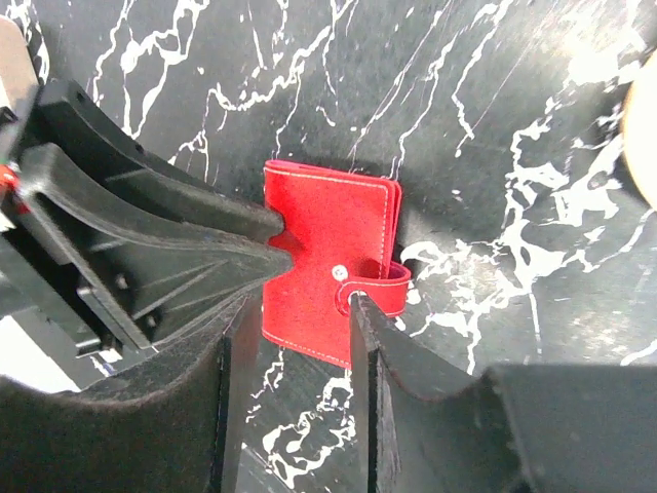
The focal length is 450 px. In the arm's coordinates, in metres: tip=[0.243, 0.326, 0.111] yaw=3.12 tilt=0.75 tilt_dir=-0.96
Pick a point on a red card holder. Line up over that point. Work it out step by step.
Red card holder: pixel (338, 205)
Where the gripper would land: (383, 247)
Error right in the image ≈ -0.025 m
Error up in the image ≈ 0.018 m
Image right, in the arm's axes = (cos(yaw), sin(yaw)) = (cos(3.12), sin(3.12)) = (-1.000, 0.022)
Image up, in the arm's axes = (-sin(yaw), cos(yaw)) = (-0.022, -1.000)
Move = error right × image right + error up × image up = -0.025 × (-1.000, 0.022) + 0.018 × (-0.022, -1.000) = (0.025, -0.019) m
Goal = tip + move = (0.243, 0.326) + (0.025, -0.019) = (0.268, 0.307) m
Length of the move = √(0.025² + (-0.019)²) = 0.031 m
Lined up to begin with (within 0.02 m)? 0.031 ≥ 0.02, so no
